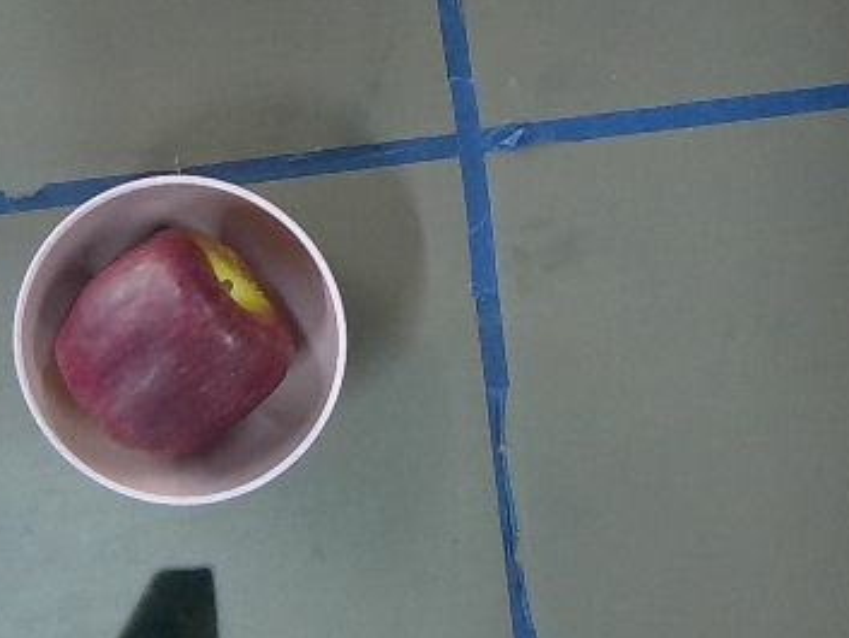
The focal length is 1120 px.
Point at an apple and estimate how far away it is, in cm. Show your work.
Position in the image: (176, 345)
Edges: (91, 419), (253, 271)
Apparent span = √((253 - 91)² + (419 - 271)²) = 219 px
Physical span ≈ 7.7 cm
Distance from the camera = focal length × physical span / apparent span = 1120 × 7.7 / 219 = 39.4 cm
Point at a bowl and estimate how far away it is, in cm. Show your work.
Position in the image: (323, 304)
Edges: (180, 176), (180, 504)
Apparent span = 504 - 176 = 328 px
Physical span ≈ 12.1 cm
Distance from the camera = focal length × physical span / apparent span = 1120 × 12.1 / 328 = 41.3 cm
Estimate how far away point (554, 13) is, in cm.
44.7
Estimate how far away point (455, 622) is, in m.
0.464
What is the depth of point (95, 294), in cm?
39.8
